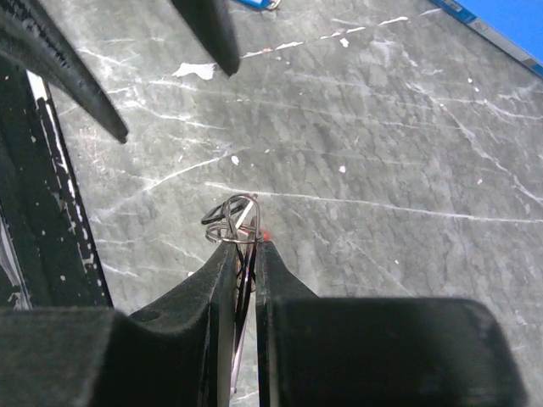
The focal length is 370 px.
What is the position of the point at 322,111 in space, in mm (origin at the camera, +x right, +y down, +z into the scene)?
(45, -81, 324)

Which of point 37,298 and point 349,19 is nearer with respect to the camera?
point 37,298

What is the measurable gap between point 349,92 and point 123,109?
0.643 feet

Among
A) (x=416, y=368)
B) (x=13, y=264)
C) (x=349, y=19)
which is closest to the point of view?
(x=416, y=368)

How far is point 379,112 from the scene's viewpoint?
0.329m

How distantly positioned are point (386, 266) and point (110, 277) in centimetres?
24.2

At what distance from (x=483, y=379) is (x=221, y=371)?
83 millimetres

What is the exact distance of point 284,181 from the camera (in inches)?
12.68

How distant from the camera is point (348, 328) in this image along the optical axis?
3.2 cm

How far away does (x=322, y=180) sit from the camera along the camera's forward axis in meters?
0.326

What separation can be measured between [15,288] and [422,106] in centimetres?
38.4

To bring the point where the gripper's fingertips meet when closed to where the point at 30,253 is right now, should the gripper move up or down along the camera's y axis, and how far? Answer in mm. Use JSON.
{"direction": "down", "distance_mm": 24}

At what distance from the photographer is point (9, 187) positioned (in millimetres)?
296

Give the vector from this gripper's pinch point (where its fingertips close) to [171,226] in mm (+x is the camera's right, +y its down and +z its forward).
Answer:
(-76, 2, 164)

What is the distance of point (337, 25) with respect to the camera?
32.3 cm

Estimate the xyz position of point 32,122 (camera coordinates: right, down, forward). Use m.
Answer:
(-0.198, -0.067, 0.298)

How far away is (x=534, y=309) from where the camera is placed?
352 mm

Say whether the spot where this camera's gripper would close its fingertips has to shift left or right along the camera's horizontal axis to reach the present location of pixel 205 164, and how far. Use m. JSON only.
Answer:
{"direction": "left", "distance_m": 0.048}

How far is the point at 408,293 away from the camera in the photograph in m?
0.338

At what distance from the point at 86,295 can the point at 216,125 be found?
182 mm

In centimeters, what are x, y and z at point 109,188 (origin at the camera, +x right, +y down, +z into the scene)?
(-13.7, -1.3, 30.7)

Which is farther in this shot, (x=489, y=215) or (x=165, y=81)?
(x=489, y=215)

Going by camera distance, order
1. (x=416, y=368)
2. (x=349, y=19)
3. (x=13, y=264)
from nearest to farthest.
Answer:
(x=416, y=368), (x=13, y=264), (x=349, y=19)

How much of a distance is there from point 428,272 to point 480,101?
0.539 feet

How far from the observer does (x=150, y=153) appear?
309 mm

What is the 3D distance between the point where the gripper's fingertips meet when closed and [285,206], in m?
0.176
